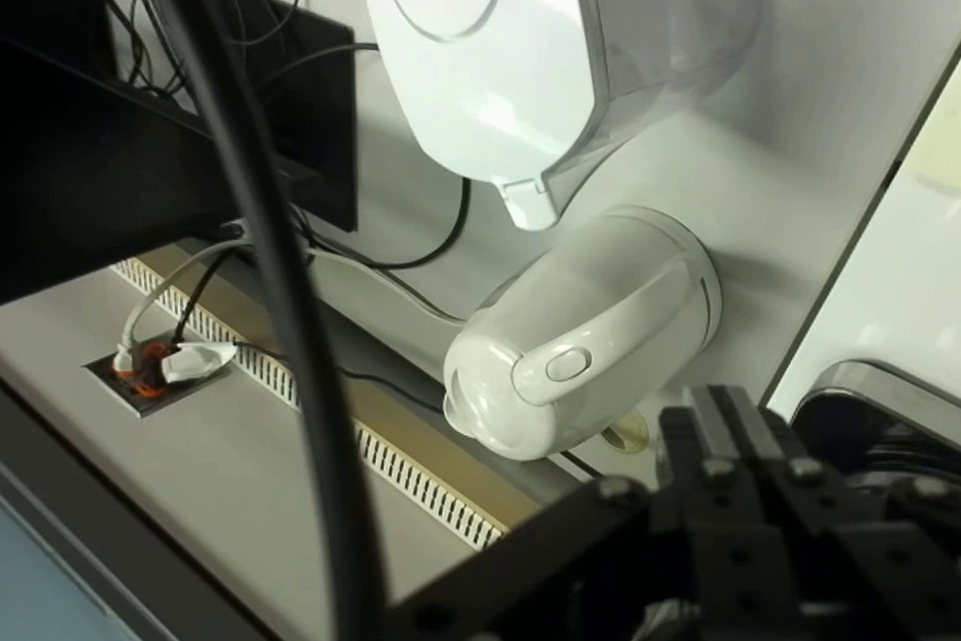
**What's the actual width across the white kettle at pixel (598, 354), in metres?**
0.142 metres

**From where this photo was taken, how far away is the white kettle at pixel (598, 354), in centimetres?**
48.1 centimetres

